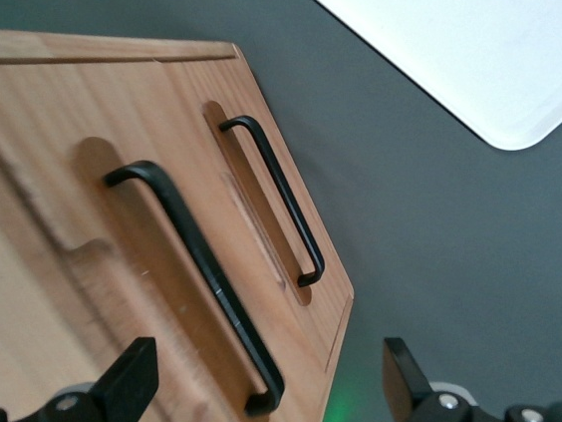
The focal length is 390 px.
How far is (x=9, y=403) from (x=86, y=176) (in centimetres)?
10.4

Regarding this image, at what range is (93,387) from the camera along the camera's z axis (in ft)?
0.359

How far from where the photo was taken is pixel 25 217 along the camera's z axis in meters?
0.166

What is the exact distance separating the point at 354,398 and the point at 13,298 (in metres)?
0.537

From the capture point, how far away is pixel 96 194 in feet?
0.651

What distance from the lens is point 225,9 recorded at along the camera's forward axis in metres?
0.419

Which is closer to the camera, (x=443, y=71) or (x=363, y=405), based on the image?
(x=443, y=71)

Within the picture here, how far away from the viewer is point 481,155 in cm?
38.9

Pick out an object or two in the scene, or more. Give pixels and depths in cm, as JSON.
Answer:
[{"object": "bottom handle", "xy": [287, 195], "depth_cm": 33.8}]

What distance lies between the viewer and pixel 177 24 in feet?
1.455

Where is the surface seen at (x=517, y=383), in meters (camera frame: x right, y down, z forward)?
(0.301, 0.220, 0.476)

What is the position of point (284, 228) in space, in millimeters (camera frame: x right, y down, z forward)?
(4, 17, 371)

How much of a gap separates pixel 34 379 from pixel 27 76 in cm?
14.0

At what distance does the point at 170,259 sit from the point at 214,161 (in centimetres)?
10.7

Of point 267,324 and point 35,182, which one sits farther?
point 267,324

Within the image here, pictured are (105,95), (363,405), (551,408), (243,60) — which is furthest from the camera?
(363,405)

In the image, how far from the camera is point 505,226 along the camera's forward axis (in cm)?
40.9

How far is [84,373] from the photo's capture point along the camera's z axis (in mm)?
168
